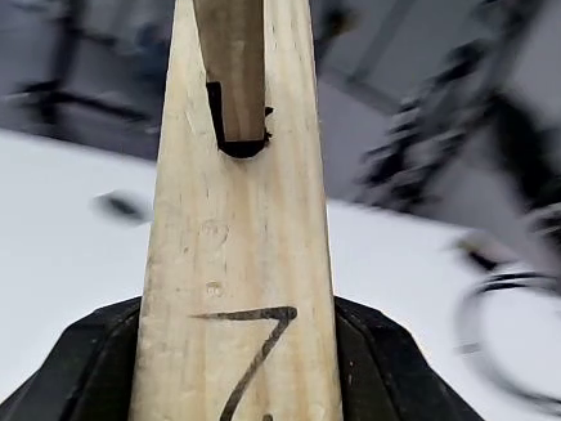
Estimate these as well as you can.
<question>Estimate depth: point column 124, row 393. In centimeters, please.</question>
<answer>About 6.6cm from the camera.</answer>
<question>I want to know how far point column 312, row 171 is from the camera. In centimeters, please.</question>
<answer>Its depth is about 10.2cm.</answer>
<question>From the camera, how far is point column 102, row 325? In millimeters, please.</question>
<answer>The depth is 70mm.</answer>
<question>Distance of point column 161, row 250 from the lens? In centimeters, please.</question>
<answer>Depth: 8.7cm.</answer>
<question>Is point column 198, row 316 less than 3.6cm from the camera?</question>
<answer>no</answer>
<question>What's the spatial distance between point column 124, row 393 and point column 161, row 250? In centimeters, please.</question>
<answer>That's roughly 3.2cm.</answer>
